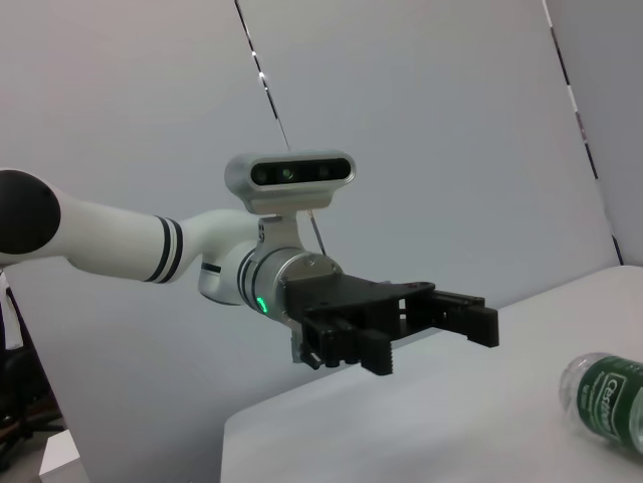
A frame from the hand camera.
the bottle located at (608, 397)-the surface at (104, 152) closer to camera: The bottle located at (608, 397)
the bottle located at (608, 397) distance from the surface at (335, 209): 48.5 centimetres
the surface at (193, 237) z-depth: 52.7 centimetres
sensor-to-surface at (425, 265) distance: 86.6 centimetres
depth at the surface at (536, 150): 86.9 centimetres
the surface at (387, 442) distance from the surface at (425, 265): 33.6 centimetres
